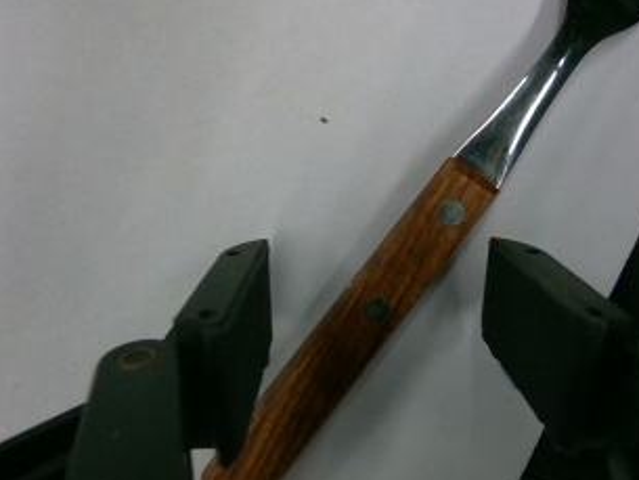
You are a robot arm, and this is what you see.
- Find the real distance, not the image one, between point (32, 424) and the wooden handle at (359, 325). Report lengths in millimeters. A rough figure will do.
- Around 89 millimetres.
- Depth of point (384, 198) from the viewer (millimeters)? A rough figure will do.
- Around 112 millimetres.
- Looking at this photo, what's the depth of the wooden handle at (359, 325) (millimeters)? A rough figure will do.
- Around 105 millimetres.
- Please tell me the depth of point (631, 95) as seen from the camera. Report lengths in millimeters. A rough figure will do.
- Around 108 millimetres.
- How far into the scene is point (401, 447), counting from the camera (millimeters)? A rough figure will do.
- Around 119 millimetres.
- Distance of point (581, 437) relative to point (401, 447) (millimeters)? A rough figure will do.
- Around 60 millimetres.
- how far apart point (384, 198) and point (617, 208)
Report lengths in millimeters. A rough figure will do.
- Around 59 millimetres.
